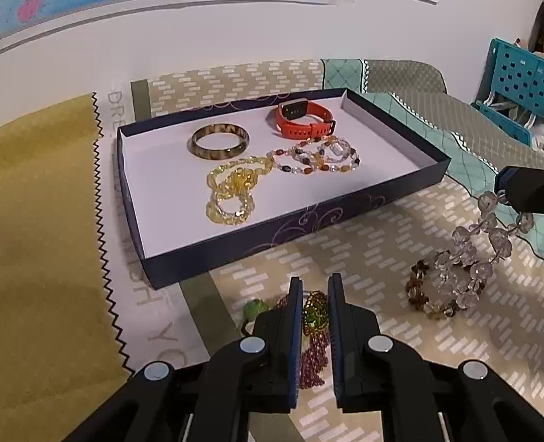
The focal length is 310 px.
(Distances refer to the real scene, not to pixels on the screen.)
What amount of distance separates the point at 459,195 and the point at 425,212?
0.061 metres

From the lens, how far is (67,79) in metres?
0.298

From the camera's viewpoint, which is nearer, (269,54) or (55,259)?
(55,259)

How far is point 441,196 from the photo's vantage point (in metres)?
0.278

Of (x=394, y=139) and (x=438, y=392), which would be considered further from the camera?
(x=394, y=139)

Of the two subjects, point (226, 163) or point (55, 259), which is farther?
point (226, 163)

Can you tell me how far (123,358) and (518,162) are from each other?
0.522 m

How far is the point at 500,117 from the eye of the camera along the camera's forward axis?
690mm

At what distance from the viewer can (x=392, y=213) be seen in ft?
0.853

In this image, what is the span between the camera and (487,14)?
536 millimetres

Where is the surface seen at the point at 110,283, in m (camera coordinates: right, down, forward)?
(-0.115, 0.044, 0.193)

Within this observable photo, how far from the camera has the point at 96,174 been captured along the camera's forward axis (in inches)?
10.92

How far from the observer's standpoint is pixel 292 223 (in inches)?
8.43

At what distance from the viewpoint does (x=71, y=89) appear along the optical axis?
30.9cm

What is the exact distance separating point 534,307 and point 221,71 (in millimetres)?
451

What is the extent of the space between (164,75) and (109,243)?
9.86 inches

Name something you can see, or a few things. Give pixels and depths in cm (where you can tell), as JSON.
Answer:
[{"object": "clear crystal bead strand", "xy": [487, 234]}, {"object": "mixed-colour bead bracelet", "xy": [319, 159]}, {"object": "brown bangle", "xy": [220, 142]}, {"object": "orange watch", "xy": [304, 120]}, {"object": "shallow navy box", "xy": [292, 222], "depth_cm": 21.3}, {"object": "yellow cloth", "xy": [10, 239]}]

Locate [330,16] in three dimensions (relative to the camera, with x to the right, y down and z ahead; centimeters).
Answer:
(8.4, -32.9, 40.9)
